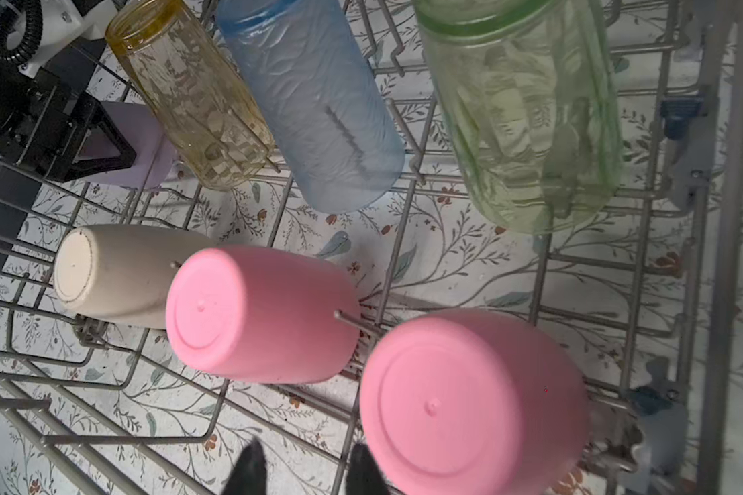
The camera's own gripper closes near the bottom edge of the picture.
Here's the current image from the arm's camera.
> How far should I advance the hand so its fingertips are level with the beige cup at (x=115, y=263), in cm? Tell me briefly.
I'd say 18.5 cm.
> How far should I advance the hand so its fingertips are level with the pink cup at (x=254, y=327), in cm? Tell me briefly.
I'd say 10.4 cm.
> Is the arm lined up on the pink cup at (x=254, y=327), give or take 3 cm? (yes/no)
no
> State the lateral offset of the beige cup at (x=115, y=263) with respect to the gripper tips. Give it in cm. Tell me briefly.
Approximately 12.7 cm to the left.
